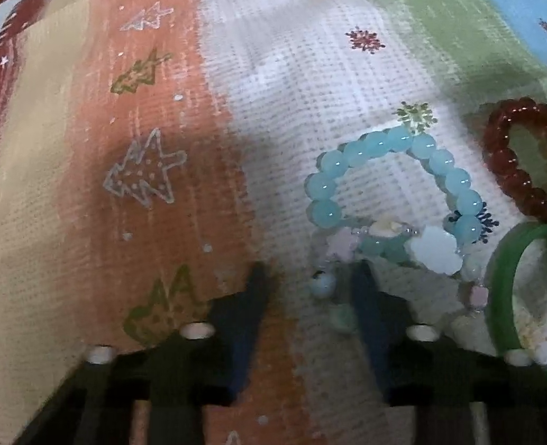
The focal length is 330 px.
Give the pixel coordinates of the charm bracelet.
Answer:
(431,249)

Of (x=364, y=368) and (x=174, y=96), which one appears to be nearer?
(x=364, y=368)

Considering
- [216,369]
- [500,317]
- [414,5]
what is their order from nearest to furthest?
[216,369] < [500,317] < [414,5]

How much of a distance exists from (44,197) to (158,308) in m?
0.095

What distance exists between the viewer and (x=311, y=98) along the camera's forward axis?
0.148 meters

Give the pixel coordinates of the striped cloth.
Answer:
(93, 56)

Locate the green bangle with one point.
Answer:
(498, 294)

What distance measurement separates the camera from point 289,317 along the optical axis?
115 mm

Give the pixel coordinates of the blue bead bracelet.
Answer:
(442, 162)

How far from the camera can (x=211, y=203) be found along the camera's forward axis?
0.439 ft

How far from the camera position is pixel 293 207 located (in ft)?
0.426

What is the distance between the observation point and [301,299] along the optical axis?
118 mm

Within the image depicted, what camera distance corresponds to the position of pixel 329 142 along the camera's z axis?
0.139 metres

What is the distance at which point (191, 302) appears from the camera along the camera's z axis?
12.0cm

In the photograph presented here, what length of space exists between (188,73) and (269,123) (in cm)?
6.0

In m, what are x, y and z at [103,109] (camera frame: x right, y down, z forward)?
(-0.100, -0.062, 0.161)

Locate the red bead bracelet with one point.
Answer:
(498,141)

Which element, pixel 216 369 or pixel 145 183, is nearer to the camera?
pixel 216 369

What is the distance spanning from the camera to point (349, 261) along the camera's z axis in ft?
0.394

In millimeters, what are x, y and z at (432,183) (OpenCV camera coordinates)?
(68, -16, 127)

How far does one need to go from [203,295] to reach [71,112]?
0.470ft
